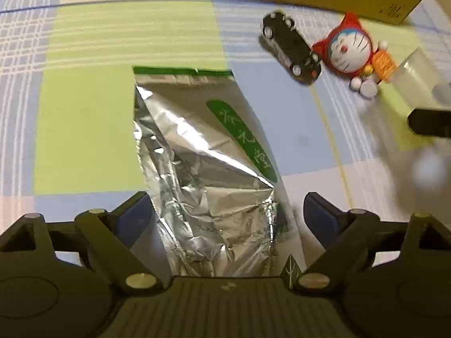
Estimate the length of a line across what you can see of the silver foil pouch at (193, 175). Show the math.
Physical size ~ 6.4 cm
Edge pixels: (146, 188), (269, 155)
Size in the image = sqrt((269 - 146)**2 + (188 - 155)**2) = 127 px
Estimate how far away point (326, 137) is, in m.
0.224
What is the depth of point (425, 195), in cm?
22.4
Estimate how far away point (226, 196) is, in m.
0.133
